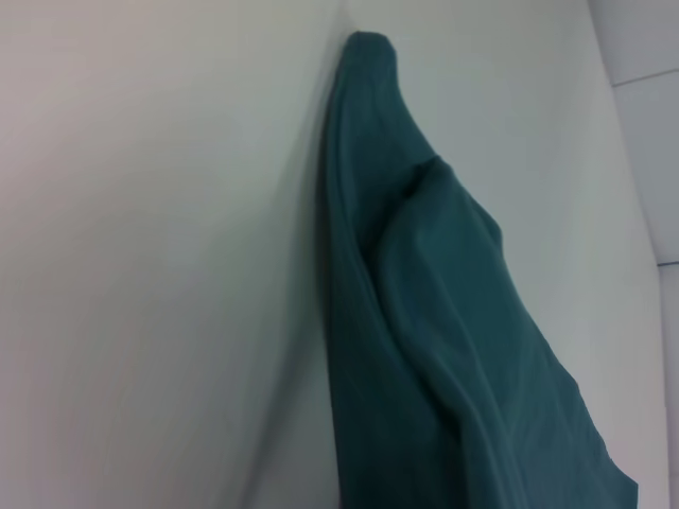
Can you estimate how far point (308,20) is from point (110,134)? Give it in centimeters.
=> 10.6
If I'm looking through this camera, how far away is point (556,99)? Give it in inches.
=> 22.8
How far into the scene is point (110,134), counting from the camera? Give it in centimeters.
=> 14.5
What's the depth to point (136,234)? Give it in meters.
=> 0.147
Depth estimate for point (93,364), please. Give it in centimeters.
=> 13.3
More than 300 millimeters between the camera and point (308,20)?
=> No
